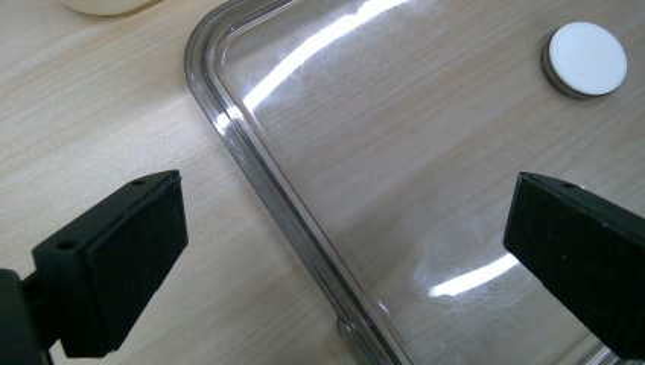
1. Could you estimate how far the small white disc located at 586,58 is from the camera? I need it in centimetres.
Around 14.5 cm.
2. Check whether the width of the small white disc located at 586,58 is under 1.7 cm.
No
